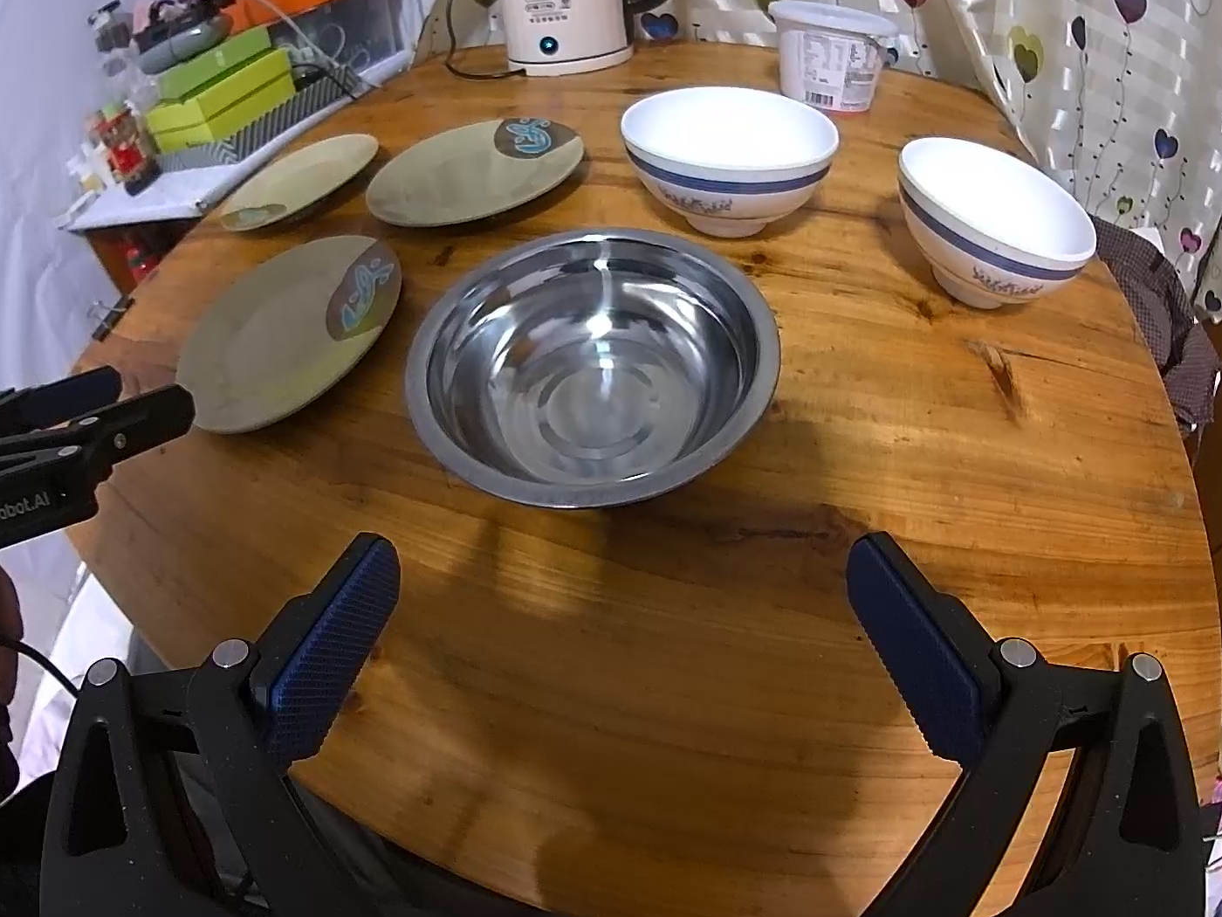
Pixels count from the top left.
What's the actual width across the steel bowl at 593,366? Measure in cm. Use a full sentence.
=> The real width of the steel bowl at 593,366 is roughly 12.6 cm.
Check which of the steel bowl at 593,366 and the white electric kettle is farther from the camera. Use a full sentence.
=> In terms of distance to the camera, between the steel bowl at 593,366 and the white electric kettle the larger belongs to the white electric kettle.
